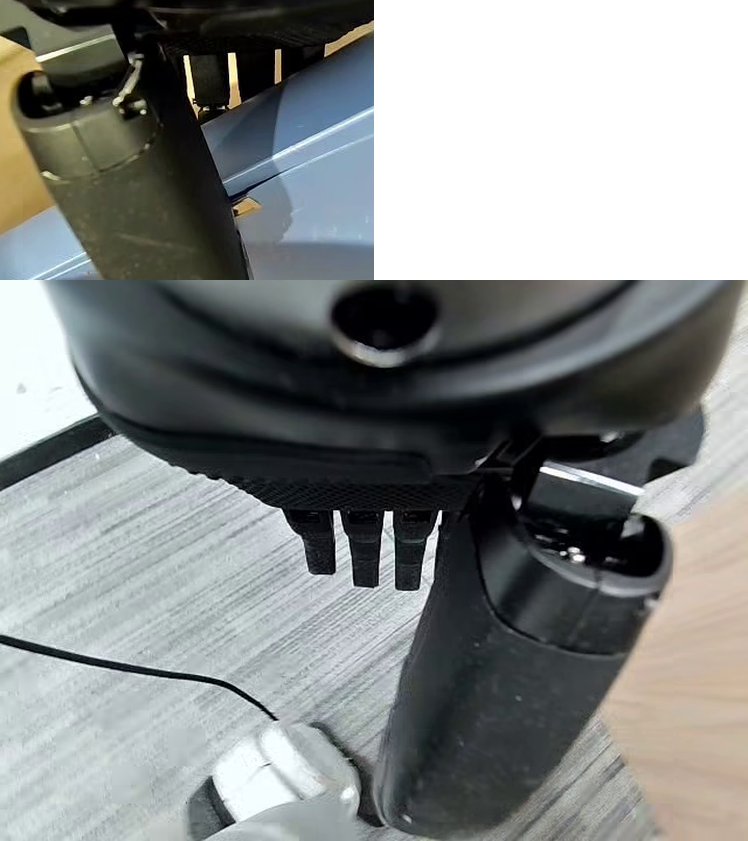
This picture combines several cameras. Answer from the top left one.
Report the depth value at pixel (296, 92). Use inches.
3.5 in from the camera.
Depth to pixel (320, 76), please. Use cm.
Its depth is about 8.6 cm.
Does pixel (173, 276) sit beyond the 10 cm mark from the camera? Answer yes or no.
no
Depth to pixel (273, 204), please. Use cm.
Estimated at 8.9 cm.
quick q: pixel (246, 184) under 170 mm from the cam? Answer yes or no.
yes
